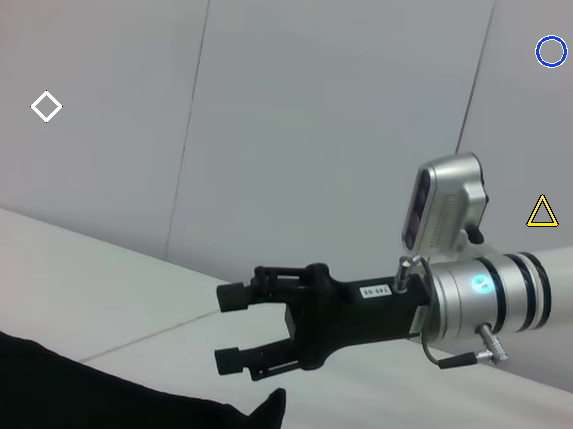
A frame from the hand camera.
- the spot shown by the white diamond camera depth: 106.8 cm
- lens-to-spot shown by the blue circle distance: 85.7 cm
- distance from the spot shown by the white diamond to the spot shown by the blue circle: 66.6 cm
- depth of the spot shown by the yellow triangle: 87.5 cm
